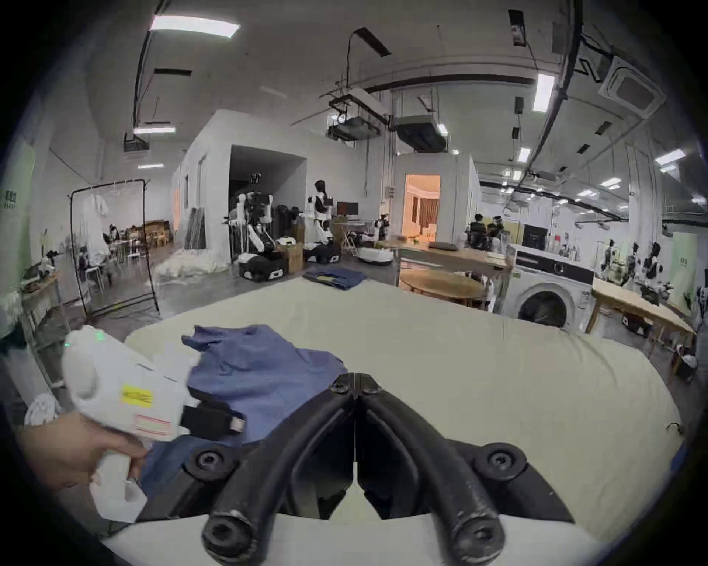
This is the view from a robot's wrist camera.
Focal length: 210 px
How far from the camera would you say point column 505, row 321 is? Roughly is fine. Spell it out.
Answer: seventy-three centimetres
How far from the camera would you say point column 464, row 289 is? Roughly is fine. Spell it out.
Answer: one hundred fifty-three centimetres
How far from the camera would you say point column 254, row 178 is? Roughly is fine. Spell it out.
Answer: two hundred fifty-two centimetres
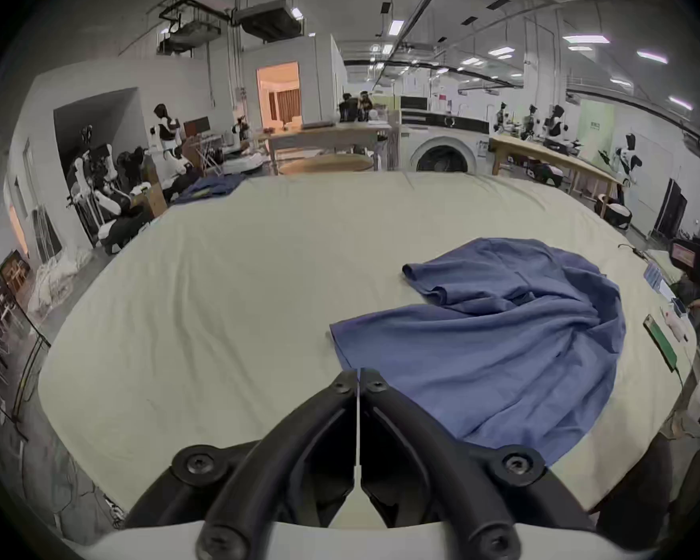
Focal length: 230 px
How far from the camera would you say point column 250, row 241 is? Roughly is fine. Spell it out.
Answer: forty-seven centimetres
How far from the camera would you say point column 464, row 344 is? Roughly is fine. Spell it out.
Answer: twenty-five centimetres
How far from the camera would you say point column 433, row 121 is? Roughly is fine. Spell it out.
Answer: one hundred three centimetres
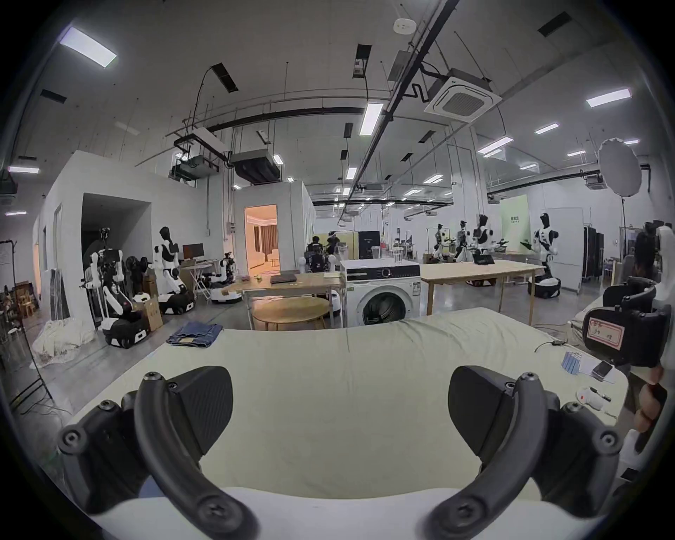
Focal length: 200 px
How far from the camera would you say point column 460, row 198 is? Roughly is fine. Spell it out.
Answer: five hundred sixty-six centimetres
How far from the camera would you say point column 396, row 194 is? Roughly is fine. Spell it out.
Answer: eight hundred seventeen centimetres
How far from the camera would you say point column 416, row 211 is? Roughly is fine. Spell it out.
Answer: seven hundred sixty-six centimetres
